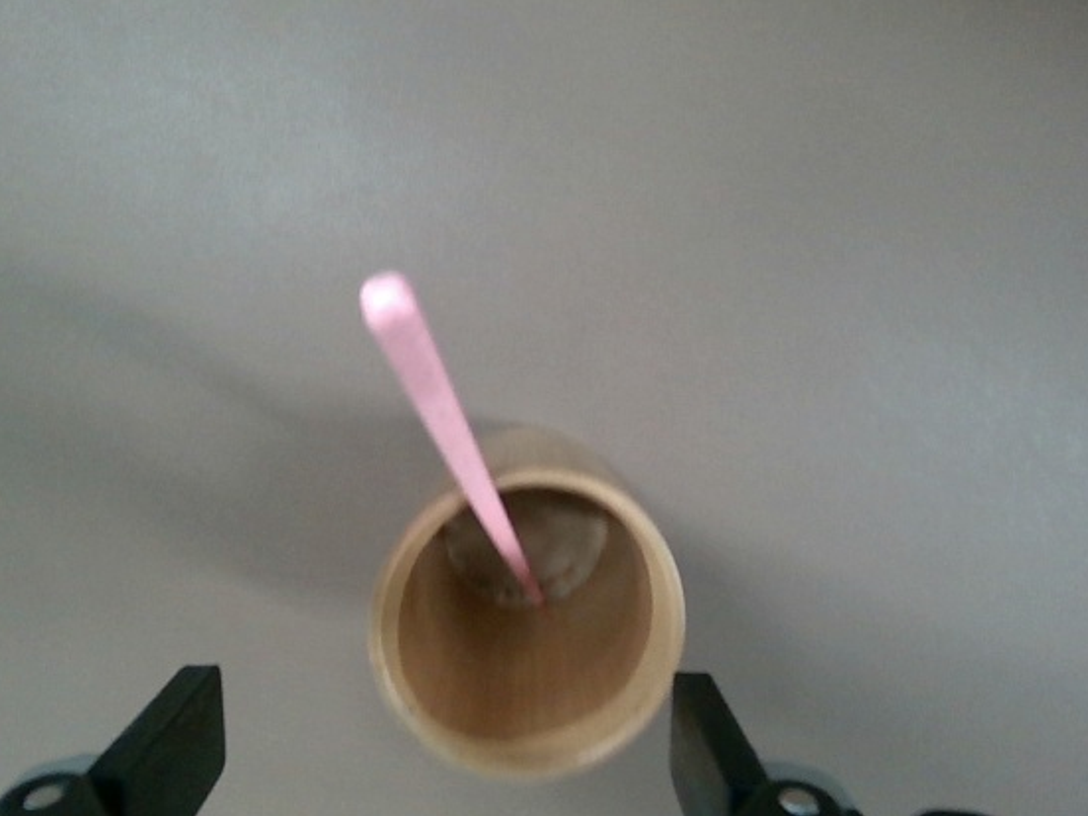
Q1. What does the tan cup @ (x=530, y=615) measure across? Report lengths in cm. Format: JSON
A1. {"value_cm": 8.0}

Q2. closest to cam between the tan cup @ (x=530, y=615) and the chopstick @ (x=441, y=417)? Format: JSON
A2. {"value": "chopstick"}

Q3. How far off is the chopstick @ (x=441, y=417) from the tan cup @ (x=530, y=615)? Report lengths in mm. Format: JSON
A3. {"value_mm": 186}

